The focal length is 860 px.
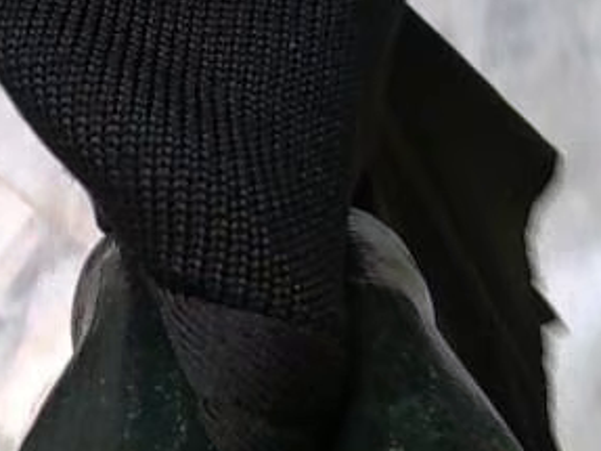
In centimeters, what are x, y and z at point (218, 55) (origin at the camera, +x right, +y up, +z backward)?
(-0.6, 1.2, -6.1)

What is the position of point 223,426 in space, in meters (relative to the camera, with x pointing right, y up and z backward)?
(-0.005, -0.014, -0.058)

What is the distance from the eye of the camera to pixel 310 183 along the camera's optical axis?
62mm

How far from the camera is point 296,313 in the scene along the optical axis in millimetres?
60

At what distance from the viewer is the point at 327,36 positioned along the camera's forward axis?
0.065 m

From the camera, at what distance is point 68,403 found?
6.0 cm

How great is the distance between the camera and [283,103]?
0.203ft

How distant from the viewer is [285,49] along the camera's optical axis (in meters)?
0.063

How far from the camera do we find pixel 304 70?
63mm

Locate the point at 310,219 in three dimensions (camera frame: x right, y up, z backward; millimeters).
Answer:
(1, 0, -62)

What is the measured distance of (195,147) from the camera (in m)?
0.059

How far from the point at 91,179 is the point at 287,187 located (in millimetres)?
15

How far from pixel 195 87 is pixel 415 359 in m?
0.025

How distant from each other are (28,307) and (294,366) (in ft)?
3.712

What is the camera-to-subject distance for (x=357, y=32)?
0.067 metres
